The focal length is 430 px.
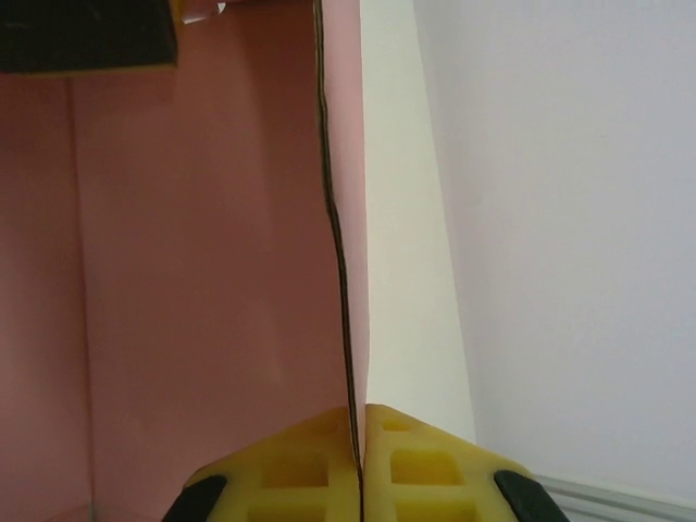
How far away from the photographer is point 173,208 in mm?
162

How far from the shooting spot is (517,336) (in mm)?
502

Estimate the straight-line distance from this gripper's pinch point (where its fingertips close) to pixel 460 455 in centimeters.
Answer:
3.1

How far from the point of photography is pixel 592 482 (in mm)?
534

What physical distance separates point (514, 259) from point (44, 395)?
0.435 metres

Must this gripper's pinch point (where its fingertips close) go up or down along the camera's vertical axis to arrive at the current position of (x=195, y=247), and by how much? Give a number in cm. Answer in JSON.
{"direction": "up", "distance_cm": 4.1}

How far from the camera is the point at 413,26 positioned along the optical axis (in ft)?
1.344

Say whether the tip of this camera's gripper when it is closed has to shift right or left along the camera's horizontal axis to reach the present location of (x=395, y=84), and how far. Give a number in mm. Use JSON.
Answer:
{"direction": "right", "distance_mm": 38}

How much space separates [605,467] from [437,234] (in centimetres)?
35.8

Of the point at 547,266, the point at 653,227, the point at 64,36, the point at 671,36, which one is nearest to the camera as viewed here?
the point at 64,36

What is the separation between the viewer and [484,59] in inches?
15.83

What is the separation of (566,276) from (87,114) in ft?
1.458

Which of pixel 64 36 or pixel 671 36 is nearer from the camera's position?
pixel 64 36

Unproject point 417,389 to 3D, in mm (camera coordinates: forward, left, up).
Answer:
(412, -65, -125)

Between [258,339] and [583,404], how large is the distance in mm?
475

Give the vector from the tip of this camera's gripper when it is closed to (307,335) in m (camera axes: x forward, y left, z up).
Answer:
(0.068, 0.017, 0.007)

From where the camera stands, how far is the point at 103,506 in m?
0.154

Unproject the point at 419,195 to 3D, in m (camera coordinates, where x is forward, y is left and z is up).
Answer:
(0.419, -0.068, 0.065)

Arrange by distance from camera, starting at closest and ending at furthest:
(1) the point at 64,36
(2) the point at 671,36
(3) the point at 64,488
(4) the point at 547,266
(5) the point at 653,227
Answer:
1. (1) the point at 64,36
2. (3) the point at 64,488
3. (2) the point at 671,36
4. (5) the point at 653,227
5. (4) the point at 547,266

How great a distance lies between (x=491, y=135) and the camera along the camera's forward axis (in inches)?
16.84

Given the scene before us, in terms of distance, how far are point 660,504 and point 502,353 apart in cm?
21.6

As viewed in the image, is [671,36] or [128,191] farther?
[671,36]

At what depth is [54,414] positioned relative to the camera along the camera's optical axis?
143mm

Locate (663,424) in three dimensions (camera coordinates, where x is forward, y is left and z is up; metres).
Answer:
(0.455, -0.340, -0.177)

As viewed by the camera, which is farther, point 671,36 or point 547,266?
point 547,266

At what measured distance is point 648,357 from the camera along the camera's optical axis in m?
0.438

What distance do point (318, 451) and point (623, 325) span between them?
46.9cm
